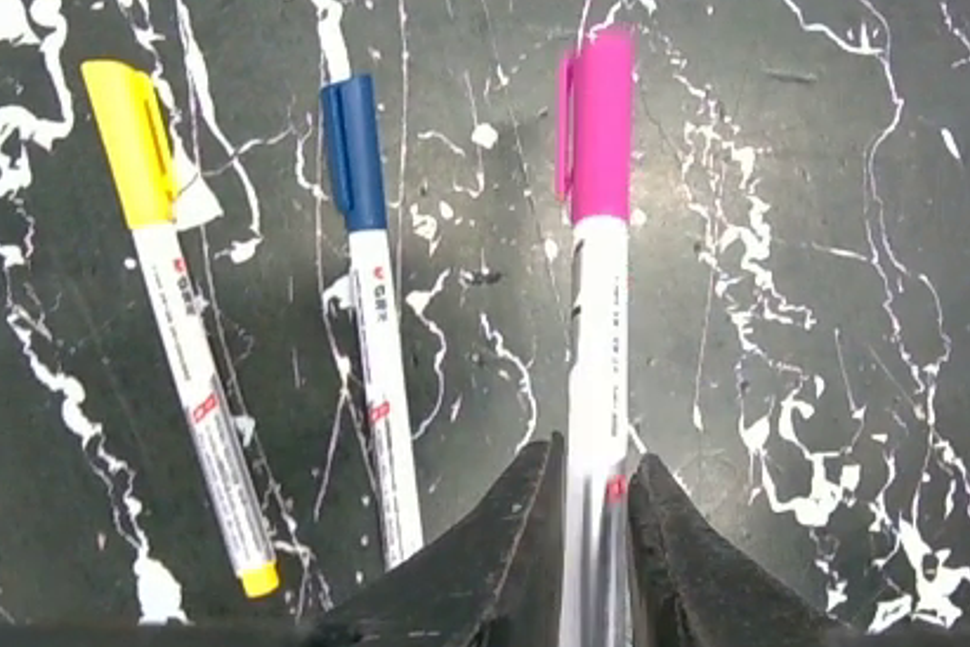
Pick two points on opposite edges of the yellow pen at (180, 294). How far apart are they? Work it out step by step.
Actual size ≈ 14.1 cm
Endpoints: (112, 62), (268, 594)
Size in the image = √((268 − 112)² + (594 − 62)²) = 554 px
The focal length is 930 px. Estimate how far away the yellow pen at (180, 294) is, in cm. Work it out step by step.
Depth = focal length × actual size ÷ size in the image = 930 × 14.1 ÷ 554 = 23.7 cm
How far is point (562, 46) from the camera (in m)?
0.259
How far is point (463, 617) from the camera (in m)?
0.081
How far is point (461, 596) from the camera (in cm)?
8.7
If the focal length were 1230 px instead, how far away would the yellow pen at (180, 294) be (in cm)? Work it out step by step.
Depth = focal length × actual size ÷ size in the image = 1230 × 14.1 ÷ 554 = 31.3 cm
